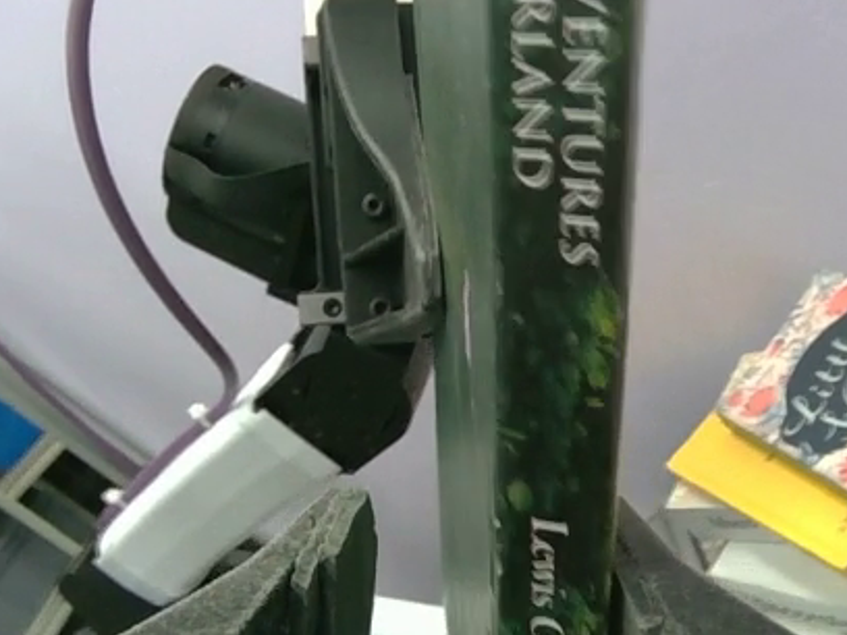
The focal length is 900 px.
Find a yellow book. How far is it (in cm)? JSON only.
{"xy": [721, 463], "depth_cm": 63.8}
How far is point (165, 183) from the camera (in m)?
0.356
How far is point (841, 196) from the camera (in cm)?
71.5
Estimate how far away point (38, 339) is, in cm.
70.8
